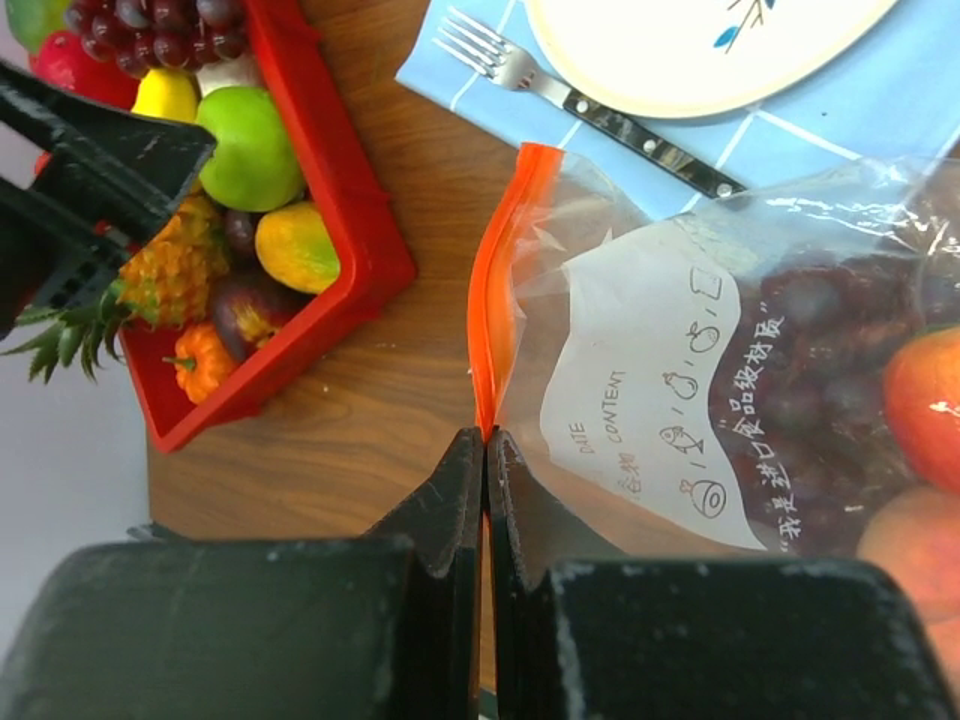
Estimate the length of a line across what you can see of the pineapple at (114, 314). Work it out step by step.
Actual span ≈ 17.7 cm
Endpoints: (28, 375), (222, 239)
Span in pixels = √((222 - 28)² + (375 - 239)²) = 237 px
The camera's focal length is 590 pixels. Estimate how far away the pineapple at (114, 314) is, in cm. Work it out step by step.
Depth = focal length × actual span / span in pixels = 590 × 17.7 / 237 = 44.1 cm
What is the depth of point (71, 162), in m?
0.254
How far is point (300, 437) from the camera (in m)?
0.506
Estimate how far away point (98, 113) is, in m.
0.272
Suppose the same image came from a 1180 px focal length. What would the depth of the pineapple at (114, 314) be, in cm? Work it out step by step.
Depth = focal length × actual span / span in pixels = 1180 × 17.7 / 237 = 88.1 cm
